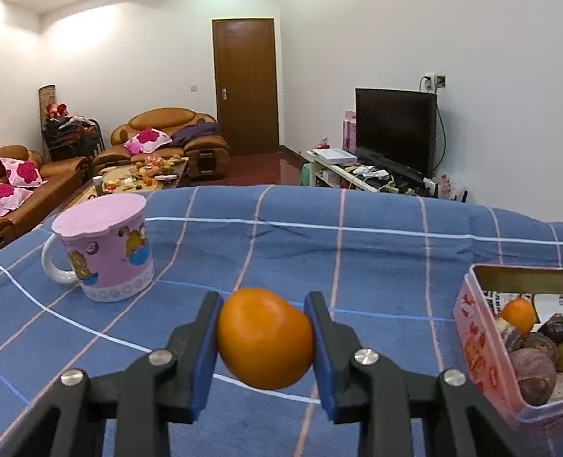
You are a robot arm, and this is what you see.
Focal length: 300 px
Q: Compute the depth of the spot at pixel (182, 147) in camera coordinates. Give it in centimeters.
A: 312.2
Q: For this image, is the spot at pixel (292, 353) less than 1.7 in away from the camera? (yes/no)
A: no
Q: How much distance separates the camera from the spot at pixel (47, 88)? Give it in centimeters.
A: 293.0
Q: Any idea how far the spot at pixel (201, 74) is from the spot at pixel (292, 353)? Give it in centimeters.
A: 429.0
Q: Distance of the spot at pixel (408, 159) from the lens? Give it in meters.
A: 1.546
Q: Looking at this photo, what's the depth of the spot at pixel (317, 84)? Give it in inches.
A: 113.9
